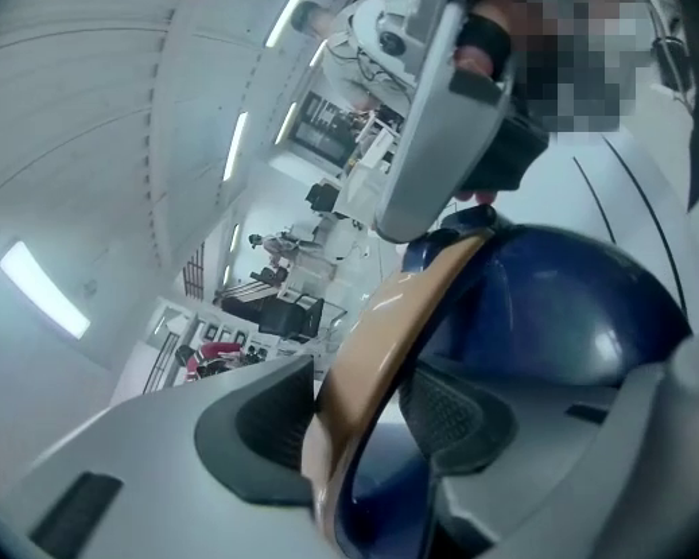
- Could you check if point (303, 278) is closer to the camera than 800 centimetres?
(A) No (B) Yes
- (B)
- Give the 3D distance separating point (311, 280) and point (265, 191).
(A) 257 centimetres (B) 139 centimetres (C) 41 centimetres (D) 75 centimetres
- (A)
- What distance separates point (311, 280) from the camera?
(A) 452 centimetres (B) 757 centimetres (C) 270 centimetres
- (A)
